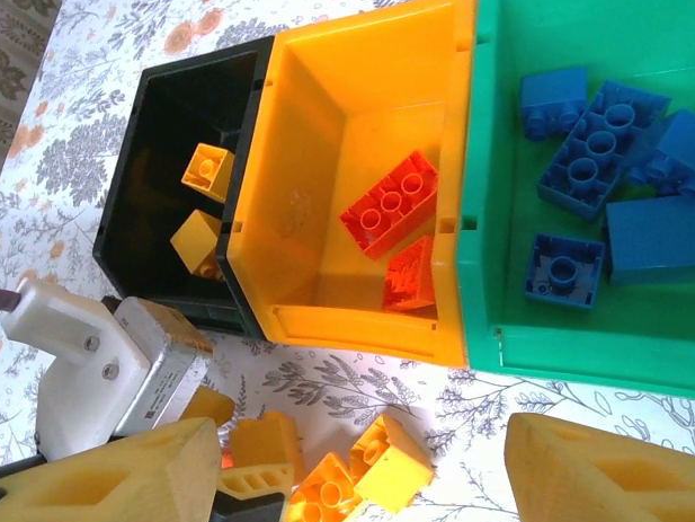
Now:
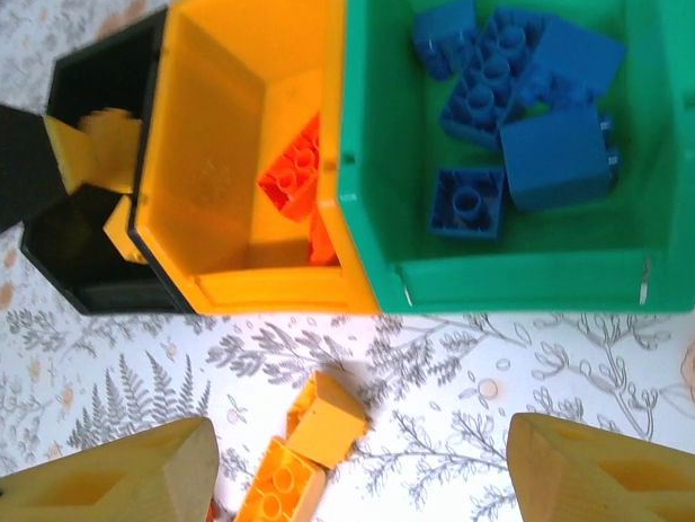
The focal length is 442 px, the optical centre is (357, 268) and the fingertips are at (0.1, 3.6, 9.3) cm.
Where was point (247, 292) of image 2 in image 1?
[326, 328]
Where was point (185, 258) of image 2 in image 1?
[265, 287]
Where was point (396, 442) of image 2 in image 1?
[462, 493]
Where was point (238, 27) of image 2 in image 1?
[338, 65]
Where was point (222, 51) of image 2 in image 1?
[316, 84]
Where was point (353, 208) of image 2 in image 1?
[470, 272]
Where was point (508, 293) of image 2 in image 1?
[607, 370]
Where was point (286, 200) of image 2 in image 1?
[366, 237]
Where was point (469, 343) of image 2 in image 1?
[545, 405]
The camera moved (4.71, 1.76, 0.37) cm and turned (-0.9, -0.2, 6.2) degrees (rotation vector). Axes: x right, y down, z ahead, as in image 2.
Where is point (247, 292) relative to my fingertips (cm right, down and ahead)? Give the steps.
Match in image 1: (326, 328)
Lens distortion: small
Corrected for the turn = (326, 328) rotated by (0.9, 0.2, -6.2) degrees = (334, 324)
Shift in x = 334 - 247 = 87 px
Pixels from centre = 334 - 357 = -23 px
Depth = (focal length × move right - pixels from centre × move ahead) / shift = (442 × 4.71 - (-23) × 0.37) / 87 = (2081.82 - (-8.51)) / 87 = 2090.33 / 87 = 24.0 cm
Right of the camera = (x - centre x) × depth / focal length = (247 - 357) × 24.0 / 442 = -6.0 cm
Down from the camera = (y - centre y) × depth / focal length = (292 - 268) × 24.0 / 442 = 1.3 cm
Offset = (right, down, depth) - fingertips = (-6.0, 1.3, 24.0) - (0.1, 3.6, 9.3) = (-6.1, -2.3, 14.7) cm
Would closing now pinch that exact spot? no
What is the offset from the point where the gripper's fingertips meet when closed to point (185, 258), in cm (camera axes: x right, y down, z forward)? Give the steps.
Match in image 1: (265, 287)
Lens distortion: small
Corrected for the turn = (265, 287) rotated by (0.9, 0.2, -6.2) degrees = (269, 290)
Shift in x = 269 - 185 = 84 px
Pixels from centre = 269 - 357 = -88 px
Depth = (focal length × move right - pixels from centre × move ahead) / shift = (442 × 4.71 - (-88) × 0.37) / 84 = (2081.82 - (-32.56)) / 84 = 2114.38 / 84 = 25.2 cm
Right of the camera = (x - centre x) × depth / focal length = (185 - 357) × 25.2 / 442 = -9.8 cm
Down from the camera = (y - centre y) × depth / focal length = (258 - 268) × 25.2 / 442 = -0.6 cm
Offset = (right, down, depth) - fingertips = (-9.8, -0.6, 25.2) - (0.1, 3.6, 9.3) = (-9.9, -4.2, 15.9) cm
Would closing now pinch that exact spot? no
